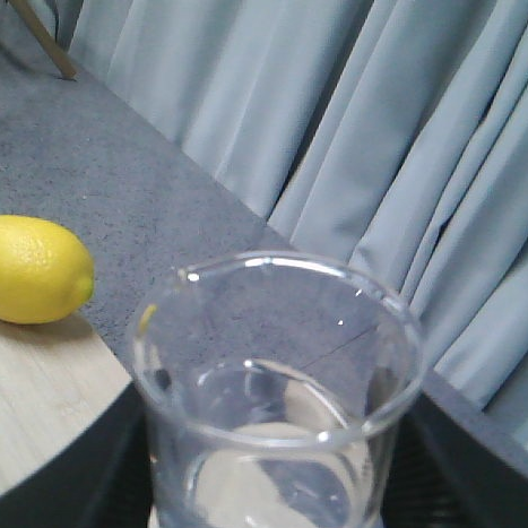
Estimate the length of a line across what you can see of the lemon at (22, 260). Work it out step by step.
Real span: about 6.3 cm
Opposite edges: (22, 216), (22, 322)
Span in pixels = 322 - 216 = 106 px
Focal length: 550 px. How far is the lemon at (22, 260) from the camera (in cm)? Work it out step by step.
Depth = focal length * real span / span in pixels = 550 * 6.3 / 106 = 32.7 cm
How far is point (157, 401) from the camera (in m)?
0.09
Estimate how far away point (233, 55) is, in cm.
73.4
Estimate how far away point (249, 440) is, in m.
0.08
